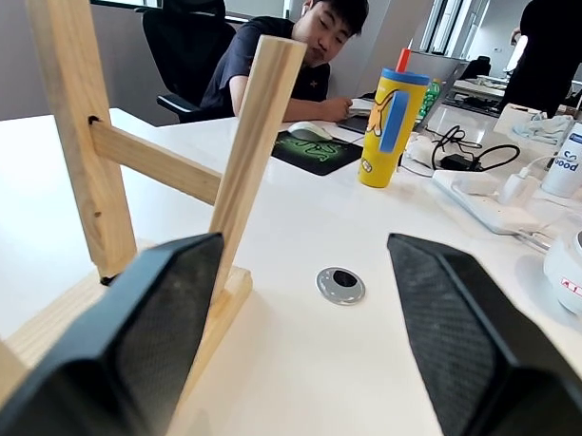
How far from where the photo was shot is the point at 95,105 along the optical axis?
0.213 metres

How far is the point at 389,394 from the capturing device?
0.746ft

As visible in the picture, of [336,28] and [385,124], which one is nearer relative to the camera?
[385,124]

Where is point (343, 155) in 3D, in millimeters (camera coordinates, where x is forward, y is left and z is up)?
(735, -134, 158)

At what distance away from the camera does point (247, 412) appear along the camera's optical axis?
0.635 feet

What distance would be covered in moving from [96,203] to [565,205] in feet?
2.893

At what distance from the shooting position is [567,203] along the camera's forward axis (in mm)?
656

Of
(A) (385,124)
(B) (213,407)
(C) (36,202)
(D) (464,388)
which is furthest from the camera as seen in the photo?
(A) (385,124)

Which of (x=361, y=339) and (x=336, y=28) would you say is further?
(x=336, y=28)

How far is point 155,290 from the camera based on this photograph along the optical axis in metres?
0.063

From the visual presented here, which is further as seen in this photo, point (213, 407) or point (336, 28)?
point (336, 28)

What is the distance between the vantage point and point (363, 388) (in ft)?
0.749

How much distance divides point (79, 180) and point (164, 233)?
0.153 meters

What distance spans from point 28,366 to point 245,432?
0.157 meters

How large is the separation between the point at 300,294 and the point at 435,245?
245mm

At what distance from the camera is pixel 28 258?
0.305 meters

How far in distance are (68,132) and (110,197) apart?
0.180 ft

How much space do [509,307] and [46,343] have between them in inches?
11.40

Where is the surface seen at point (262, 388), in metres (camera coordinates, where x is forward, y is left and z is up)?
(0.212, 0.021, -0.129)

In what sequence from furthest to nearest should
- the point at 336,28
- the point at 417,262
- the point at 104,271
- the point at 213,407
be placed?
the point at 336,28 > the point at 104,271 > the point at 213,407 > the point at 417,262

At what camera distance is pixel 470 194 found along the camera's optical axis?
55.3 cm

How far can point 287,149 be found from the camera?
0.711 metres

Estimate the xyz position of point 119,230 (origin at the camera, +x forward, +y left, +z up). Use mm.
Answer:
(258, 151, -11)
